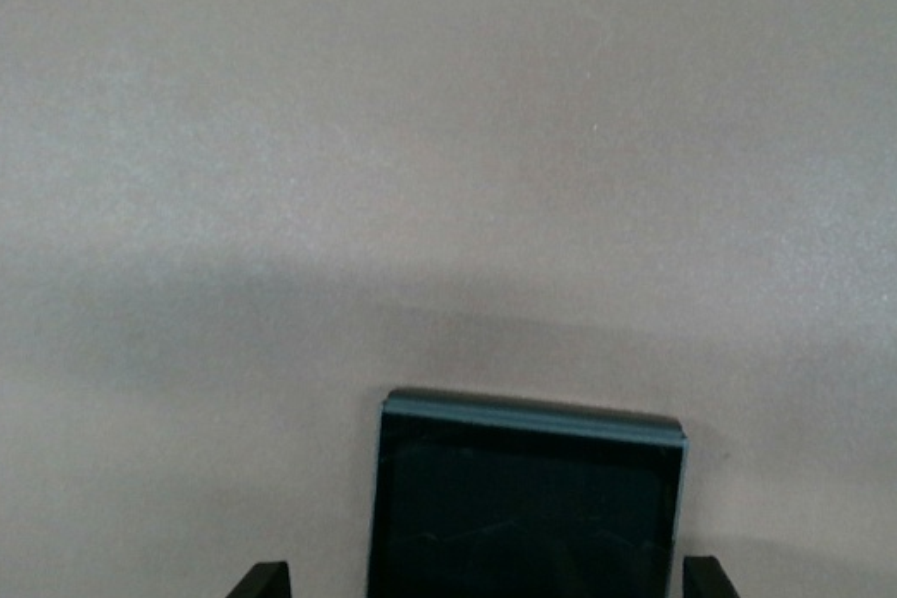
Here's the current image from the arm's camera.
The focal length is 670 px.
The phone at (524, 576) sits 12 mm from the gripper's fingertips.
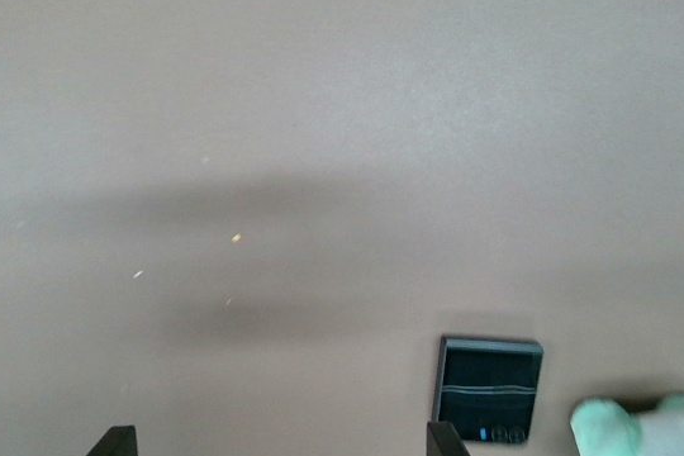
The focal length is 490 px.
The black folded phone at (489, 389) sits 255 mm from the gripper's fingertips.
